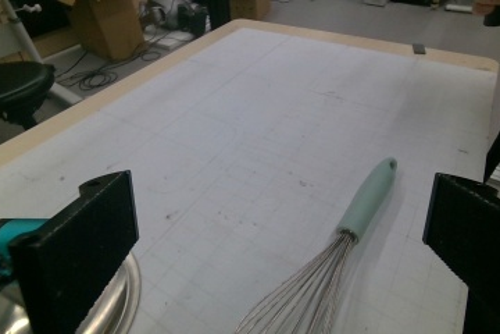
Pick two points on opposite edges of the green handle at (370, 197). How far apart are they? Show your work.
Actual span ≈ 2.3 cm
Edges: (359, 190), (380, 203)
Span in the image = sqrt((380 - 359)^2 + (203 - 190)^2) = 25 px
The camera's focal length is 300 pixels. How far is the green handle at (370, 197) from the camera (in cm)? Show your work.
Depth = focal length * actual span / span in the image = 300 * 2.3 / 25 = 27.6 cm
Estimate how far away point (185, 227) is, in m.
0.296
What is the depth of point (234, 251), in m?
0.275
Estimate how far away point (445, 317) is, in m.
0.224
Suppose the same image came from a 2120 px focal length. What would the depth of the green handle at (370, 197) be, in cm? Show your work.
Depth = focal length * actual span / span in the image = 2120 * 2.3 / 25 = 195.0 cm
